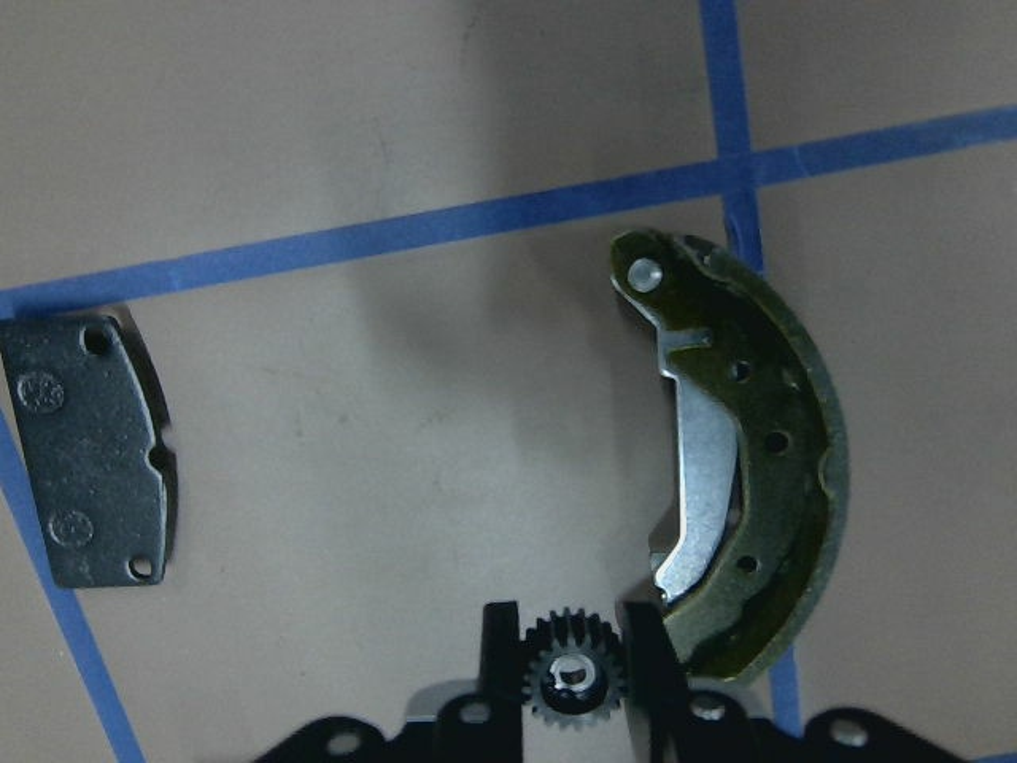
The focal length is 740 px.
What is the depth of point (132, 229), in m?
0.218
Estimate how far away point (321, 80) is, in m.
0.208
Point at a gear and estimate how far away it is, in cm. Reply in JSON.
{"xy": [563, 695], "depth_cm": 12.2}
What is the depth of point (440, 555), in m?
0.253
